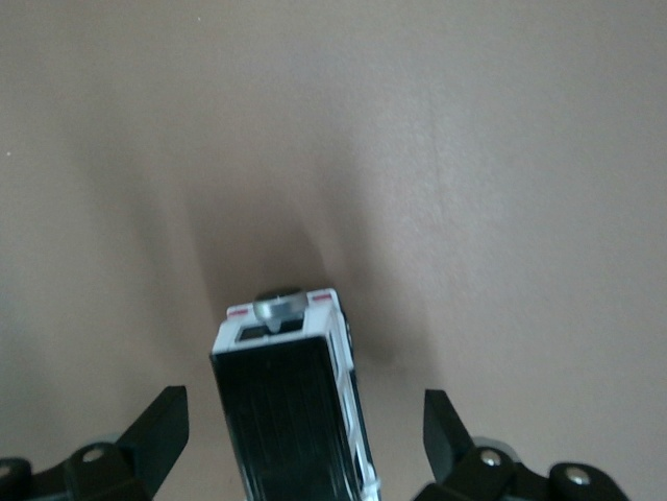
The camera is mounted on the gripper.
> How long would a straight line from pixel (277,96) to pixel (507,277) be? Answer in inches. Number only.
5.2
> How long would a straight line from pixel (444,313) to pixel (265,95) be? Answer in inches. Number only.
5.0
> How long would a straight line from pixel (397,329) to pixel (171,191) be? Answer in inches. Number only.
4.8
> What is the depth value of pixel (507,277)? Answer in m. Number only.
0.185
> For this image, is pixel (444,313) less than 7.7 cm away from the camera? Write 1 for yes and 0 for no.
0
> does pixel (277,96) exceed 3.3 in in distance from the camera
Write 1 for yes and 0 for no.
1
